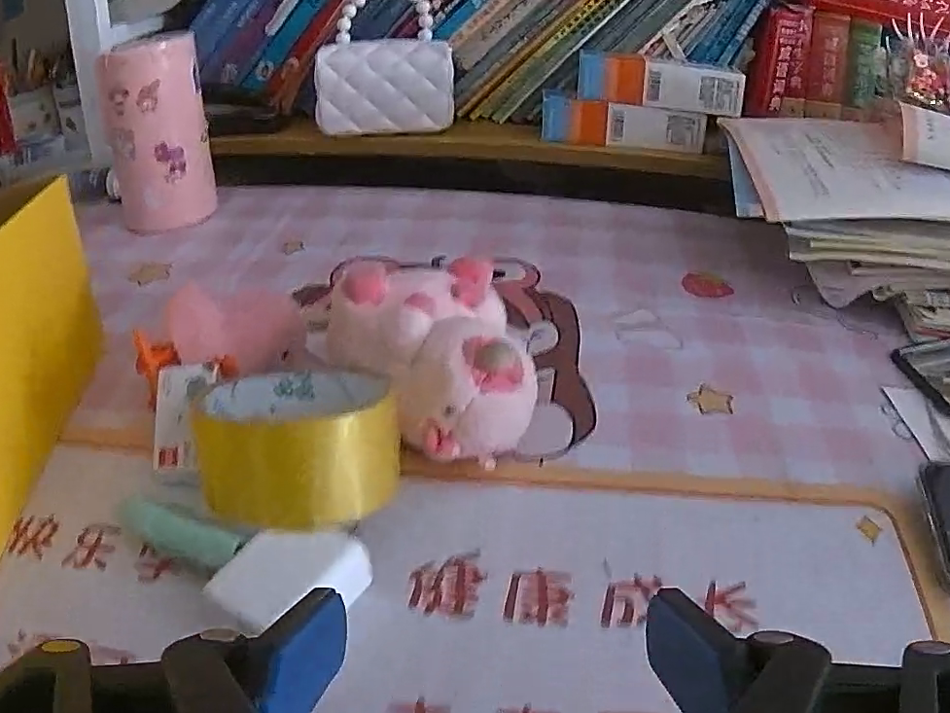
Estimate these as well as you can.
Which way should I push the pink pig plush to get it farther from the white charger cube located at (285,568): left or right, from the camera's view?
right
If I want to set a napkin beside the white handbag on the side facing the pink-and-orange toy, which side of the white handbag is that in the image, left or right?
left
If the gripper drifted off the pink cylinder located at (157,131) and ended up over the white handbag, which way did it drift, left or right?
right
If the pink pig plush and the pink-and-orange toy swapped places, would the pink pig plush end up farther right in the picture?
no
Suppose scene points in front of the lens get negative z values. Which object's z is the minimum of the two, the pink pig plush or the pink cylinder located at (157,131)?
the pink cylinder
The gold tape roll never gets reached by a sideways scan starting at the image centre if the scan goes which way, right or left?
right
